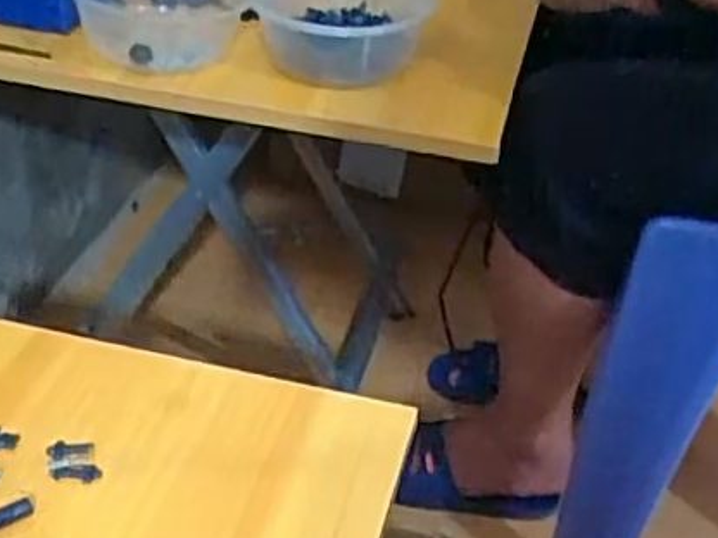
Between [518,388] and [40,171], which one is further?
[40,171]

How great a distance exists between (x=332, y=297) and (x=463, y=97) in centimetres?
55.0

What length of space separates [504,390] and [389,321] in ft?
0.997

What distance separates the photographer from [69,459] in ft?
1.482

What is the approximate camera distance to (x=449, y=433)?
1026 mm

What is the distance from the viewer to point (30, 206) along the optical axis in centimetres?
119.4

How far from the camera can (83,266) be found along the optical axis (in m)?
1.276

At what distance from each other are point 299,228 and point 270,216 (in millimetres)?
41

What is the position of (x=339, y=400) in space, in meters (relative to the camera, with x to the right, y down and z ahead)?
(-0.010, 0.064, 0.494)

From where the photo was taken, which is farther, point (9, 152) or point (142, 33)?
point (9, 152)

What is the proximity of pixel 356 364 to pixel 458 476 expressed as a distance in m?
0.300

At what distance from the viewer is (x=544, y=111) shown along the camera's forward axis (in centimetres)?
82.7

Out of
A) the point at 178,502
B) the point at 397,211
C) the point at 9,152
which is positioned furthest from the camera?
the point at 397,211

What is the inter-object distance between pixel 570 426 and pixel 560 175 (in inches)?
11.60

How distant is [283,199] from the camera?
48.59 inches

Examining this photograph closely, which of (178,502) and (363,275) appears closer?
(178,502)

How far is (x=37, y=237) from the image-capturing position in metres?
1.216

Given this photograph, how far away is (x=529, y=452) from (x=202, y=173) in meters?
0.430

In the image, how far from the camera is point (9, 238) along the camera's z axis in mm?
1184

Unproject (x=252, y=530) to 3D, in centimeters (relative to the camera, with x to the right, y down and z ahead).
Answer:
(-4.6, 11.2, 43.5)

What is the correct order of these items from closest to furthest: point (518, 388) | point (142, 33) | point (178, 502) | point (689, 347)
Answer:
point (178, 502) → point (142, 33) → point (689, 347) → point (518, 388)

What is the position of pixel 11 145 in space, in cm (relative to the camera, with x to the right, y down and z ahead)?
(-38.4, -13.6, 113.1)

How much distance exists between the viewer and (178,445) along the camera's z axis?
46.8 cm
